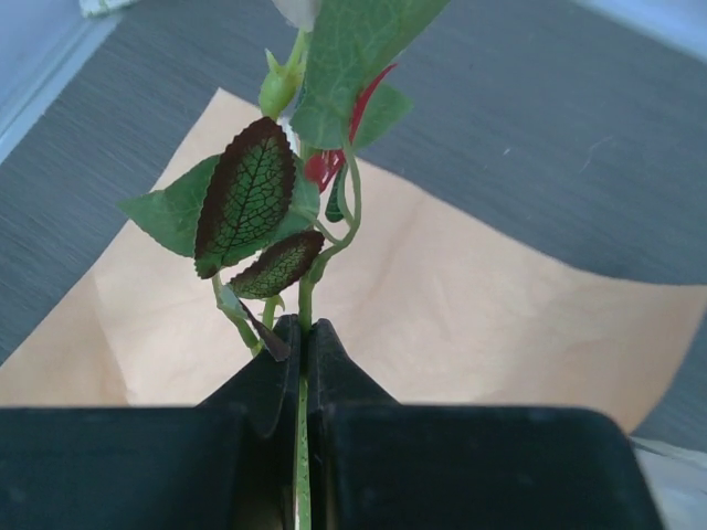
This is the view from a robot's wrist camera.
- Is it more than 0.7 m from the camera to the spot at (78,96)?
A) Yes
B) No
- B)
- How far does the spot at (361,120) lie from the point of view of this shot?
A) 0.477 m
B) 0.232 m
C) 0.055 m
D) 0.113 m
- D)
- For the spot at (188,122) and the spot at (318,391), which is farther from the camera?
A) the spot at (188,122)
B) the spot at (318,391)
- A)
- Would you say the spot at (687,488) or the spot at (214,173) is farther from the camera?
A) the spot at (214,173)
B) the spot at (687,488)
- B)
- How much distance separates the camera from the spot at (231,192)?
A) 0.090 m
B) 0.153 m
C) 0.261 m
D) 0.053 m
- A)
